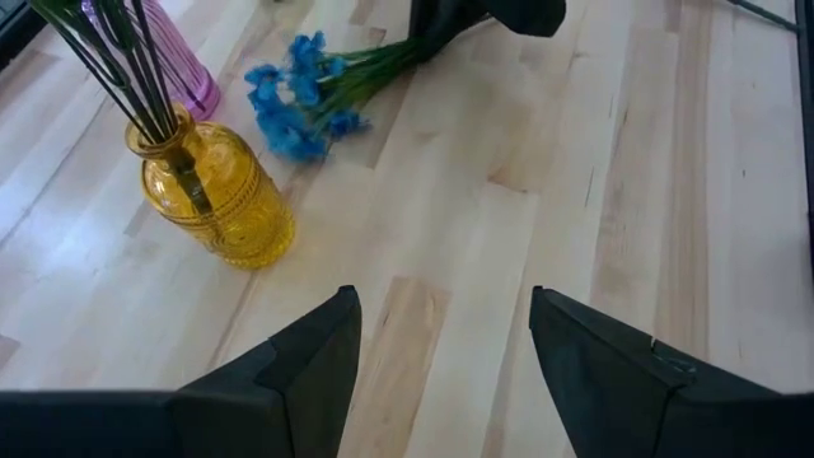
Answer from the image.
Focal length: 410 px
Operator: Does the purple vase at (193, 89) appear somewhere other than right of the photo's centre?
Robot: Yes
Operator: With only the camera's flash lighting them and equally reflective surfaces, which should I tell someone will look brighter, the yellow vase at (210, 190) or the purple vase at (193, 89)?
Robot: The yellow vase
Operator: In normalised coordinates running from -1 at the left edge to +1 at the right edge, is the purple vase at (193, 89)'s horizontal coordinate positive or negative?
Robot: Negative
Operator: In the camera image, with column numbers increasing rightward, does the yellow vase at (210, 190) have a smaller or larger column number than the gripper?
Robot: Smaller
